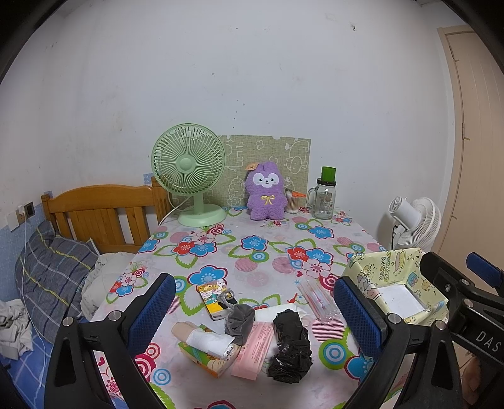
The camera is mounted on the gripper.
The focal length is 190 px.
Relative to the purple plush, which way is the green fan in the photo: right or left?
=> left
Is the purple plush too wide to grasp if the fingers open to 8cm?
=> yes
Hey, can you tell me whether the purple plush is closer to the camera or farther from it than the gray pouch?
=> farther
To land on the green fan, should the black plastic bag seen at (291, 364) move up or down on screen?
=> up
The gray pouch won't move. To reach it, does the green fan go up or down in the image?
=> down
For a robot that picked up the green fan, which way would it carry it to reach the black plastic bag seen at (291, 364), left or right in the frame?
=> right
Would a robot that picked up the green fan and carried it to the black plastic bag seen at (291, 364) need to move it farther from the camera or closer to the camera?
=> closer
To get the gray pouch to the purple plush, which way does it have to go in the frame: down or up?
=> up
